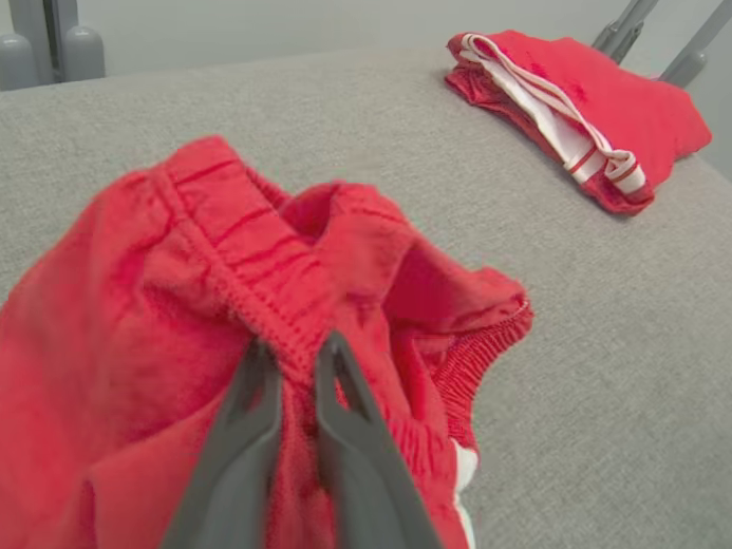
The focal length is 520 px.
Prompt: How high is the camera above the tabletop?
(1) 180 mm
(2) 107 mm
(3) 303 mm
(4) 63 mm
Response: 1

